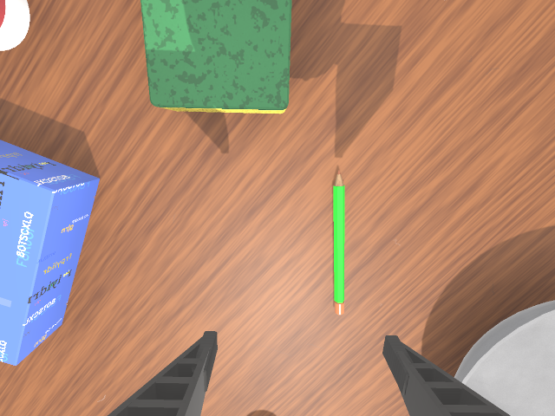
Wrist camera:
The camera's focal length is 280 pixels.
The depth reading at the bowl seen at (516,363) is 222 mm.
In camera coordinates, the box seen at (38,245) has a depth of 152 mm.
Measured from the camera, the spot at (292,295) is 208 mm away.
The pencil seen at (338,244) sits 190 mm from the camera.
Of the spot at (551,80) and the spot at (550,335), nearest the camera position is the spot at (551,80).
